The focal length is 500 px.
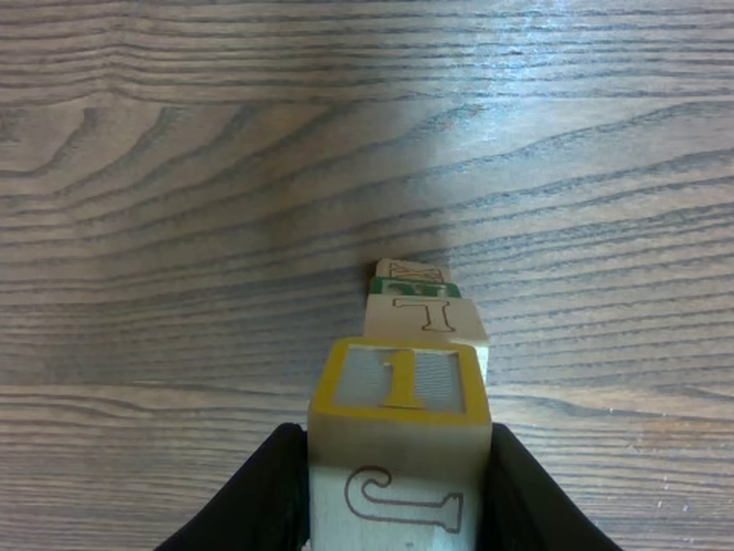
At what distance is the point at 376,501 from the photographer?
0.081m

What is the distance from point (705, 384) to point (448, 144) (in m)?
0.157

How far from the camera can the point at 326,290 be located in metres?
0.211

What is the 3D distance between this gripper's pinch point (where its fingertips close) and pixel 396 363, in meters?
0.018

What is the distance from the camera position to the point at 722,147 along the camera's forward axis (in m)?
0.184

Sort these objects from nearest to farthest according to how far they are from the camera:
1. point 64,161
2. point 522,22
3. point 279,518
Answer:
point 279,518 < point 522,22 < point 64,161

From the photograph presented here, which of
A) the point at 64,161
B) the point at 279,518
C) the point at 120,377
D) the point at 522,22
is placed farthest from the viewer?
the point at 120,377

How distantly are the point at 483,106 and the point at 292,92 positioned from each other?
0.235ft

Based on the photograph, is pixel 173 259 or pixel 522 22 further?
pixel 173 259

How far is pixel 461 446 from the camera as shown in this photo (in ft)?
0.260

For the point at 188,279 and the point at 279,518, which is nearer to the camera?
the point at 279,518

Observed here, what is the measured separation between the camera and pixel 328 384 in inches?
3.50

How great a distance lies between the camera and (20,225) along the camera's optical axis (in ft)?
0.686

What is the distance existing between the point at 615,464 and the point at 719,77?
0.171 meters

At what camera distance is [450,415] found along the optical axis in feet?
0.266

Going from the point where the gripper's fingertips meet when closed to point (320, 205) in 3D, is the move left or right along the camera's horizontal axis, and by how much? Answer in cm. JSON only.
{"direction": "left", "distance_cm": 2.0}

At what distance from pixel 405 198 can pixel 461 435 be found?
5.13 inches

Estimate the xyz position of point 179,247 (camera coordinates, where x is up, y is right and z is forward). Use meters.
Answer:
(0.012, -0.078, 0.208)

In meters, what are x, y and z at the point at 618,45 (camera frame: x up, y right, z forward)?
(0.083, 0.090, 0.175)

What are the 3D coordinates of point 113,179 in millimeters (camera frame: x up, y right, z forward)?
(38, -101, 201)

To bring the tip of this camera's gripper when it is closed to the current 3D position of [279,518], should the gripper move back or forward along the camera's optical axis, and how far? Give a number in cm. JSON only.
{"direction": "back", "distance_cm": 2.0}

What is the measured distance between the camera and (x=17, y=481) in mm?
252

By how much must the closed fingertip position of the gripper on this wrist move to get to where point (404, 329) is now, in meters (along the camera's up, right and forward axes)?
(0.021, 0.008, 0.027)

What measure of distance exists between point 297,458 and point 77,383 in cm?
19.2

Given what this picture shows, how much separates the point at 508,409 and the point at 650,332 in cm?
7.0

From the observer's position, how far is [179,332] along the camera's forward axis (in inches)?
8.70
